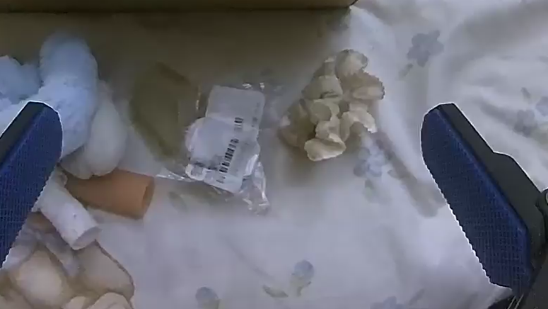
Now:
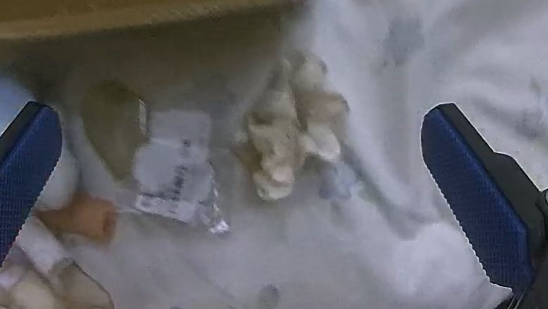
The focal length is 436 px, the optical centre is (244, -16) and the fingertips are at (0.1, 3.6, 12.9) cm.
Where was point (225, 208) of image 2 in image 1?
[266, 184]
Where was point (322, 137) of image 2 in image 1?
[362, 115]
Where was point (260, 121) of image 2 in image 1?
[313, 98]
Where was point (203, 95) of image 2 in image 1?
[255, 82]
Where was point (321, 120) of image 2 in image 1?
[361, 101]
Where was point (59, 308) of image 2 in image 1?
[67, 292]
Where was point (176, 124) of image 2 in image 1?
[232, 101]
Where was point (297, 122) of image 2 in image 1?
[341, 103]
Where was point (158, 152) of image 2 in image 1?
[213, 125]
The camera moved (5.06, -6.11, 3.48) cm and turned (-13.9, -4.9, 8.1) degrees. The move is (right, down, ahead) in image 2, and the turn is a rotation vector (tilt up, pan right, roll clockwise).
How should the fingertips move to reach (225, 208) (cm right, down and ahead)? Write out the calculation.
In image 1: (266, 184)
Lens distortion: large, but it has little effect on this depth
Without the rotation = (266, 184) rotated by (13.9, 4.9, -8.1) degrees = (320, 61)
Parallax in y = 61 - 208 = -147 px
Pixels from centre = 61 - (-16) = 77 px
Depth = (focal length · move down - pixels from centre · move ahead) / parallax = (436 · (-6.11) - 77 · 3.48) / (-147) = (-2663.96 - 267.96) / (-147) = -2931.92 / (-147) = 19.9 cm
Right of the camera ≈ -1.0 cm
Down from the camera ≈ 11.2 cm
From the fingertips = (right, down, depth) - fingertips = (-1.0, 11.2, 19.9) - (0.1, 3.6, 12.9) = (-1.1, 7.6, 7.0) cm
Is that point where the fingertips would close? no
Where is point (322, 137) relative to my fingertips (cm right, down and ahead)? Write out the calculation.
In image 1: (362, 115)
Lens distortion: small
Without the rotation = (362, 115) rotated by (13.9, 4.9, -8.1) degrees = (408, -12)
Parallax in y = -12 - 137 = -149 px
Pixels from centre = -12 - (-16) = 4 px
Depth = (focal length · move down - pixels from centre · move ahead) / parallax = (436 · (-6.11) - 4 · 3.48) / (-149) = (-2663.96 - 13.92) / (-149) = -2677.88 / (-149) = 18.0 cm
Right of the camera ≈ 3.4 cm
Down from the camera ≈ 6.6 cm
From the fingertips = (right, down, depth) - fingertips = (3.4, 6.6, 18.0) - (0.1, 3.6, 12.9) = (3.3, 3.0, 5.1) cm
Is that point where the fingertips would close? no
